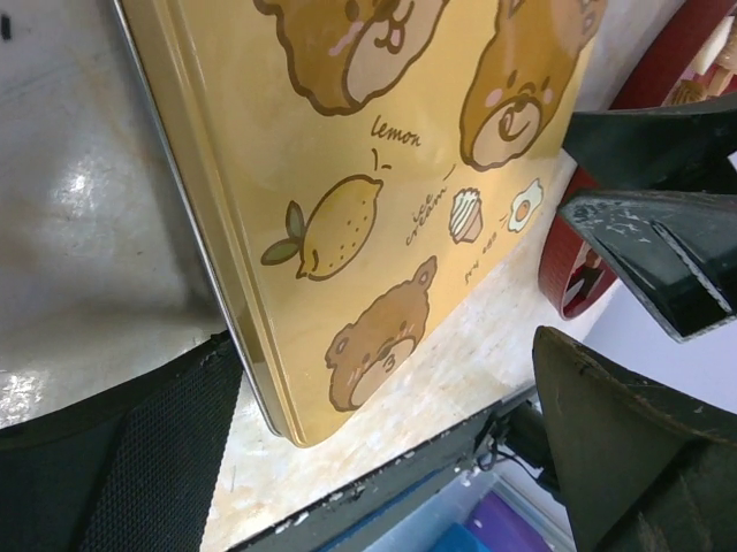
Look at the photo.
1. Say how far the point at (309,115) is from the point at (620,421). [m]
0.089 m
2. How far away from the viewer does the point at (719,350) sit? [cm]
74.7 cm
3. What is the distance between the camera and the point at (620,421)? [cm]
9.1 cm
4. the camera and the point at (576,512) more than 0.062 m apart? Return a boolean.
true
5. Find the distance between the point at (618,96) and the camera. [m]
0.289 m
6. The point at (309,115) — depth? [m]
0.110 m
